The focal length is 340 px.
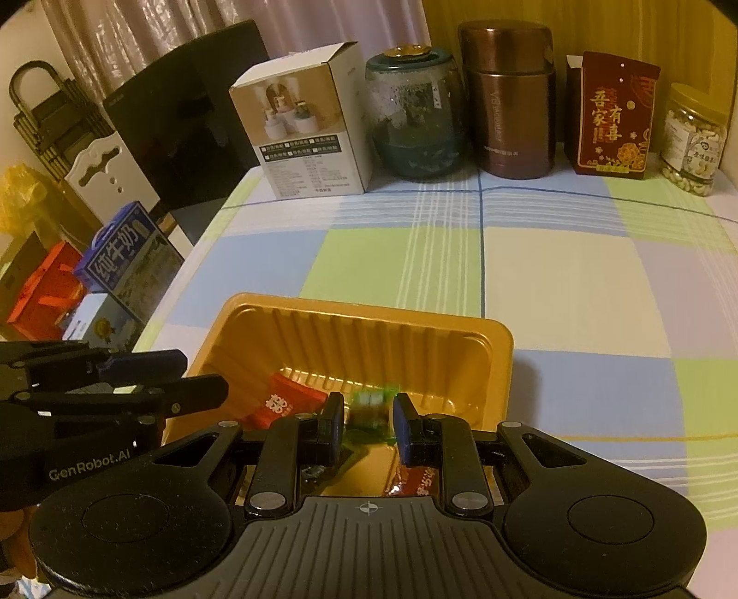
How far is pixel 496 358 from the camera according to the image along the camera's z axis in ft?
0.61

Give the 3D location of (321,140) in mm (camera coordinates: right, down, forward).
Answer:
(-53, -208, 361)

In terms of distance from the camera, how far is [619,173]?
32.5cm

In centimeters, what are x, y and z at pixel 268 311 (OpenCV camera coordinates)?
(-7.2, -0.6, 24.7)

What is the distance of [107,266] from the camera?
60.0 centimetres

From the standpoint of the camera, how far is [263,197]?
0.47 m

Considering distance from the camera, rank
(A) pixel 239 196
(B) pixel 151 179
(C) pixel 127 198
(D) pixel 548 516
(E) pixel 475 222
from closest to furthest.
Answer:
(D) pixel 548 516 → (E) pixel 475 222 → (A) pixel 239 196 → (B) pixel 151 179 → (C) pixel 127 198

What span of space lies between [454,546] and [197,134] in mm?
764

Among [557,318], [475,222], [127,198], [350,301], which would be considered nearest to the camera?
[557,318]

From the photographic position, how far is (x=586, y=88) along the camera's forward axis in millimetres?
257

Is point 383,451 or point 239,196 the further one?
point 239,196

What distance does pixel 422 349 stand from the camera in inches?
8.66

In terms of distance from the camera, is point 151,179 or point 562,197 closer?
point 562,197

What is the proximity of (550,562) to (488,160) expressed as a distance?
43.1cm

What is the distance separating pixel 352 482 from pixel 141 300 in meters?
0.73

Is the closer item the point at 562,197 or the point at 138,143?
the point at 562,197

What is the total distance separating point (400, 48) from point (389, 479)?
440mm

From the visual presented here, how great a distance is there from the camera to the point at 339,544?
4.7 centimetres

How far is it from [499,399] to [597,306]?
0.517 feet

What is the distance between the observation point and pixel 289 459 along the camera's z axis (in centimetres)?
7.2

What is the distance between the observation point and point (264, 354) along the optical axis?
27.4 centimetres

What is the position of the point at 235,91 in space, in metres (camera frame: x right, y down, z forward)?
(-0.153, -0.266, 0.319)

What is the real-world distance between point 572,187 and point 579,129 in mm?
75
